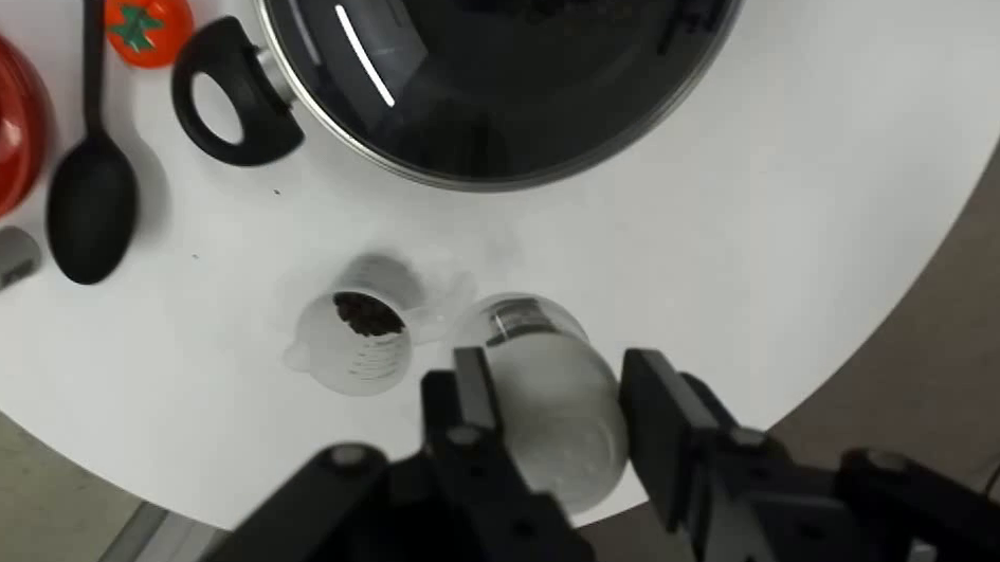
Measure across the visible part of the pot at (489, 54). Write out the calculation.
True size: about 28.8 cm
Edges: (176, 62), (710, 62)
Apparent size = 710 - 176 = 534 px
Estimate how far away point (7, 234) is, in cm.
63.9
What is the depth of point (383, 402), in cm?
64.4
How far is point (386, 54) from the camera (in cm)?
53.0
